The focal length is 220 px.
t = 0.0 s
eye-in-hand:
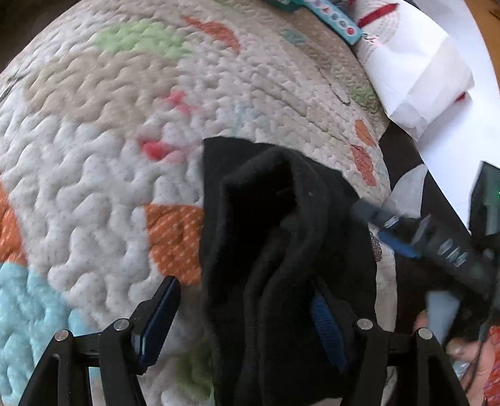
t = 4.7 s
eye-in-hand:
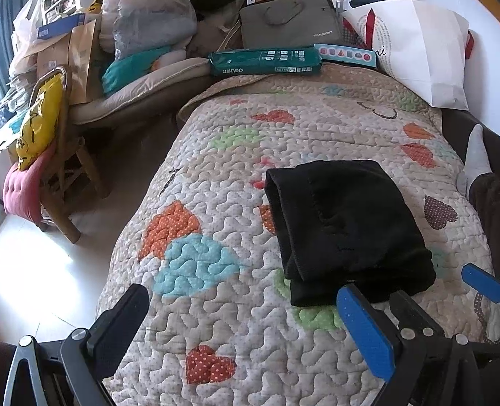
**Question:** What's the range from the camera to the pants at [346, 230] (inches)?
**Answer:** 7.5 inches.

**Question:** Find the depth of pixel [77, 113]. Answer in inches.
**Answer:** 23.1 inches.

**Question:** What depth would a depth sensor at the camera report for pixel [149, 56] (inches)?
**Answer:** 22.7 inches.

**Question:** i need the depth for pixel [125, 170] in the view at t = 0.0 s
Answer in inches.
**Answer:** 4.7 inches.

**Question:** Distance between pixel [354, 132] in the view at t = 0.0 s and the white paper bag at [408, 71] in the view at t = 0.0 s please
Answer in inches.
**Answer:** 11.2 inches.

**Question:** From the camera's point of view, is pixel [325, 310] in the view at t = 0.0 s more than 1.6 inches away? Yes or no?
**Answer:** Yes.

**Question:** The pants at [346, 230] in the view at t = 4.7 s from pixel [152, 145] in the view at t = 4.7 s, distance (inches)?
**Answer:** 45.3 inches.

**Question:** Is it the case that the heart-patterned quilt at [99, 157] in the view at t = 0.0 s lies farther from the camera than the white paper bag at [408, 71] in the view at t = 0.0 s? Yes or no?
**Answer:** No.

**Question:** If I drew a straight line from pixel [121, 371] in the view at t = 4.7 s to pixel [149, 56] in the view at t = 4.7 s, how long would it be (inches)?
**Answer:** 32.2 inches.

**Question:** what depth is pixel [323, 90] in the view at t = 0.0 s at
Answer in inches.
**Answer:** 14.5 inches.

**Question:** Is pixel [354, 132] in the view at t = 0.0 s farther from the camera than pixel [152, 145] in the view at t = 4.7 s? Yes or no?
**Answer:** No.

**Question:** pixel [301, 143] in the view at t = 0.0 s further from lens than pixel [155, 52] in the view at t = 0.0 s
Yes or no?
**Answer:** Yes.

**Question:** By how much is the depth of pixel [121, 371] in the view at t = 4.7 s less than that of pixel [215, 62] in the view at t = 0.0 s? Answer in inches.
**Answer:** 2.6 inches.

